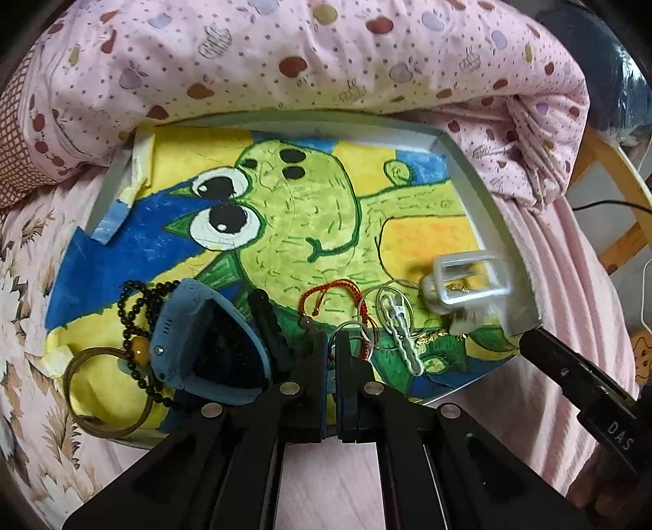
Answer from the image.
Of the two, the spot at (x=454, y=153) and the black beads seen at (x=132, y=316), which one is farther back?
the spot at (x=454, y=153)
Of the two, the spot at (x=362, y=98) and the spot at (x=258, y=93), which one is farther back?
the spot at (x=362, y=98)
Of the two, the spot at (x=301, y=191) and the spot at (x=189, y=258), which one is farther back?
the spot at (x=301, y=191)
Distance of the spot at (x=213, y=222) from the lens, in millimeters?
approx. 171 mm
From the camera, how far is the spot at (x=301, y=208), in millimeters?
approx. 190 mm
Kindly provide the distance between the spot at (x=258, y=93) and the black beads seen at (x=132, y=316). In millimeters, please.
approx. 168 mm
What's the straight distance from the spot at (x=301, y=191) over to the spot at (x=362, y=98), in millimeters?
approx. 94 mm
